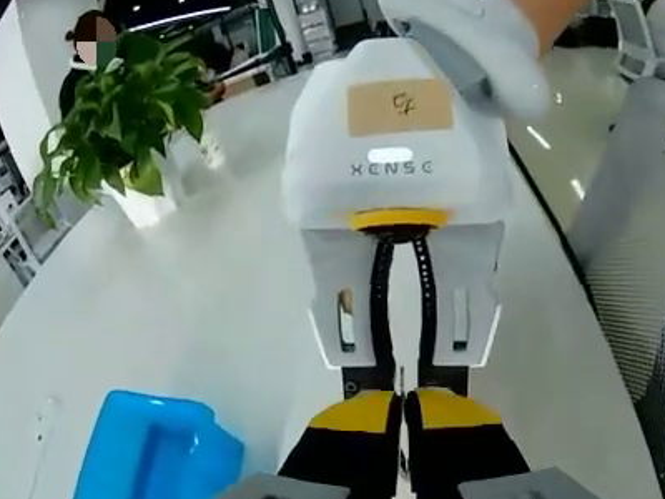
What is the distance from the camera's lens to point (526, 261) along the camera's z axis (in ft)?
0.849

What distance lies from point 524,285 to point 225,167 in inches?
25.32

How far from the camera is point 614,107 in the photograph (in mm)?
1992

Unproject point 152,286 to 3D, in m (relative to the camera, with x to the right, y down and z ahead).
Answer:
(-0.250, 0.052, 0.436)

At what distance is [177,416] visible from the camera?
21.3 centimetres

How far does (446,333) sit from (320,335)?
54mm

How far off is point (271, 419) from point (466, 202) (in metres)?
0.218

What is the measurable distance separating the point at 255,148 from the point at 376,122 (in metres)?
0.716

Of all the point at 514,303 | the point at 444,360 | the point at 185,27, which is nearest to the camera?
the point at 444,360

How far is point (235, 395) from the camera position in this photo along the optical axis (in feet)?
0.851

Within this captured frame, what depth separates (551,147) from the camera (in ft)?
6.123

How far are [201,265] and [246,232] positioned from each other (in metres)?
0.075

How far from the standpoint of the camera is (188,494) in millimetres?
153

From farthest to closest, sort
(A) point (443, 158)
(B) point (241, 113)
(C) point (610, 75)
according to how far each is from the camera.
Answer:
(C) point (610, 75) → (B) point (241, 113) → (A) point (443, 158)

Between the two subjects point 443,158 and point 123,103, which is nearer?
point 443,158

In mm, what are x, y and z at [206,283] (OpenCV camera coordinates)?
(-150, 41, 396)

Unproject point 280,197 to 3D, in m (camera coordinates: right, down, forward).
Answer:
(-0.077, -0.075, 0.504)

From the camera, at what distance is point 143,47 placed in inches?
18.32

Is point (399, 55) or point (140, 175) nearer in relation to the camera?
point (399, 55)

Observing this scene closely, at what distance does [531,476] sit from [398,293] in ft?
0.774

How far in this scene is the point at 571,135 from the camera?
6.184ft

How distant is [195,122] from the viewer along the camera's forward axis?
0.561m

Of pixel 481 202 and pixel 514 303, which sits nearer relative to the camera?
pixel 481 202
